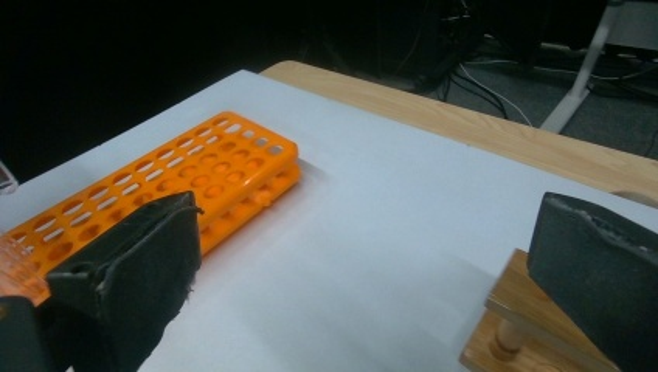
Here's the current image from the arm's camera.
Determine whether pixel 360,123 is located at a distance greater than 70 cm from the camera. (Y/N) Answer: N
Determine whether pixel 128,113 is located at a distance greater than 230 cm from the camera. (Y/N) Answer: N
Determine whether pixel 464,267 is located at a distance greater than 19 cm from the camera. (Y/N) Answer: Y
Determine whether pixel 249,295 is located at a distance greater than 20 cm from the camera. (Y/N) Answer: Y
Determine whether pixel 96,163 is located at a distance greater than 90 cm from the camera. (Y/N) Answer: N
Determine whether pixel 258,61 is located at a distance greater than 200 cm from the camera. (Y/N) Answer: N
